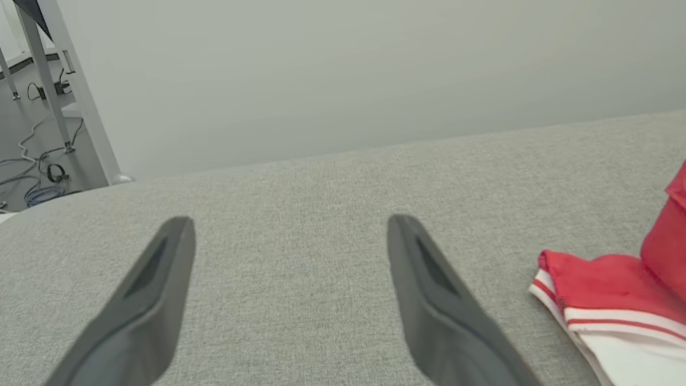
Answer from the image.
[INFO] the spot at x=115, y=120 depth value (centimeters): 74
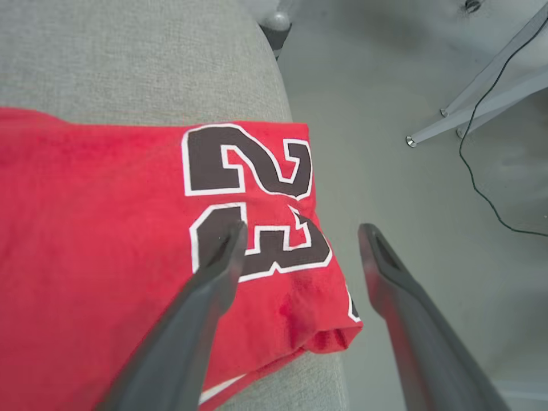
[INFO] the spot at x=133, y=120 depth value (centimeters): 19
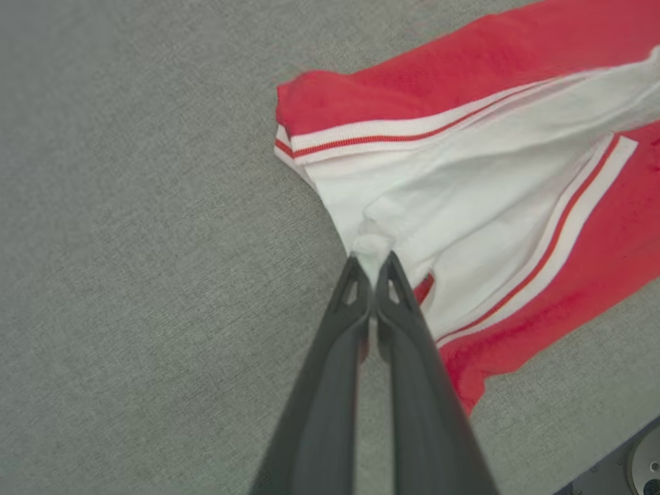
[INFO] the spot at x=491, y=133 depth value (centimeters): 15
